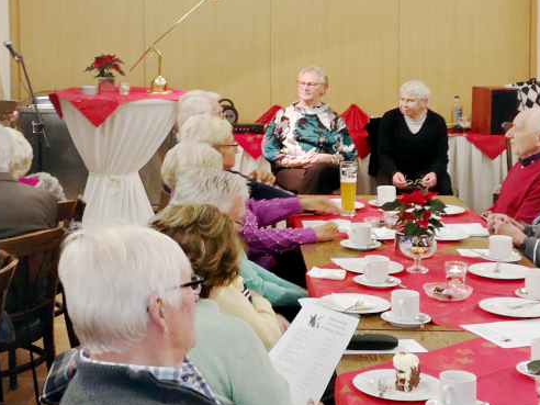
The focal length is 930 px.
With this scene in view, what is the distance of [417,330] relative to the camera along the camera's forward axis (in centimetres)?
240

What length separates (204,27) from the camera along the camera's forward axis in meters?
7.72

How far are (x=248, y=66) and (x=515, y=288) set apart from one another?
521 cm

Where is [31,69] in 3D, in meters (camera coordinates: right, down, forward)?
(-2.01, -1.12, 7.77)

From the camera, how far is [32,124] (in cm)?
694

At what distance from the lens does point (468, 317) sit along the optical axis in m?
2.51

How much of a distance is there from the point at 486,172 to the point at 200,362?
552 cm

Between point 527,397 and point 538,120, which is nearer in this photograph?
point 527,397

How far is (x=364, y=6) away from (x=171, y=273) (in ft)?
21.7

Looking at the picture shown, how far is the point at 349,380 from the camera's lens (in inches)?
80.7

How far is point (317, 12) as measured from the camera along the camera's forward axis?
25.4ft

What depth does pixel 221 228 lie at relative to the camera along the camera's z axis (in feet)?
6.79

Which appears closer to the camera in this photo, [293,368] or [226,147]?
[293,368]

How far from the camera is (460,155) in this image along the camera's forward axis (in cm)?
700

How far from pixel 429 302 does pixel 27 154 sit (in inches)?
75.9

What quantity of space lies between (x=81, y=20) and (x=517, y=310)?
5.94 metres

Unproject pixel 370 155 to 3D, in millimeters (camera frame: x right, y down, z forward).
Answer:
(747, -352, 6918)

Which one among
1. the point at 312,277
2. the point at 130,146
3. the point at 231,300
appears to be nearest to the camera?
the point at 231,300

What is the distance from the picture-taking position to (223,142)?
4.27 meters

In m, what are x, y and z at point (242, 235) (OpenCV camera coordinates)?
(-0.11, 0.13, 3.54)

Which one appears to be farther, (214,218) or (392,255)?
(392,255)

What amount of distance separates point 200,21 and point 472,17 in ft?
7.43

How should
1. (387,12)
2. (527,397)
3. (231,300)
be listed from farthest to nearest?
(387,12), (231,300), (527,397)
